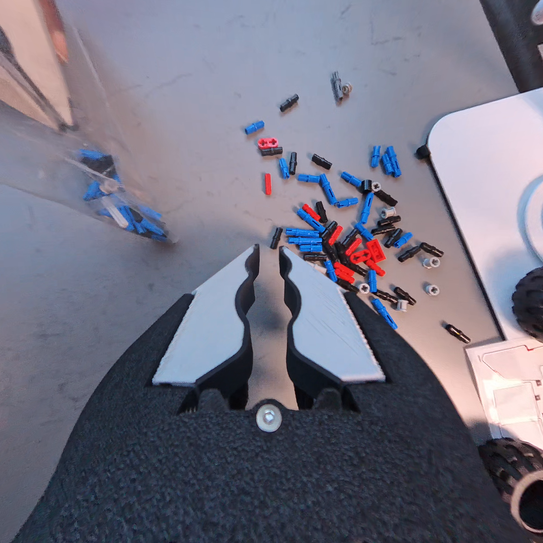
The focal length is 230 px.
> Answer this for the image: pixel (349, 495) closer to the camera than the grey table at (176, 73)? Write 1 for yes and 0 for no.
1
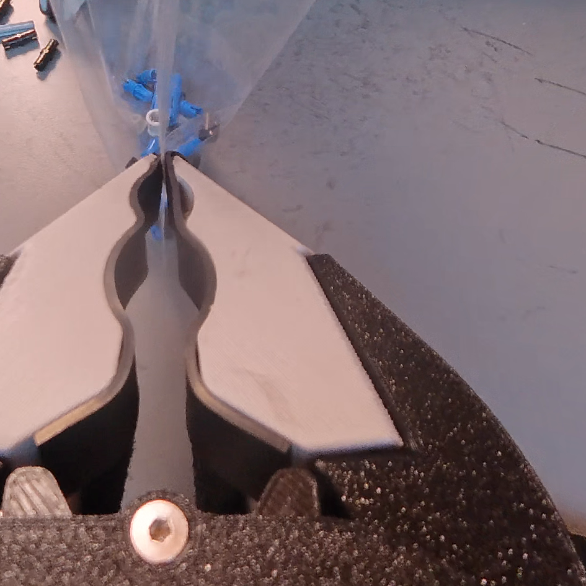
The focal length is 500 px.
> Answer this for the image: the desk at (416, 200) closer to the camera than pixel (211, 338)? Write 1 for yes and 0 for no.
0
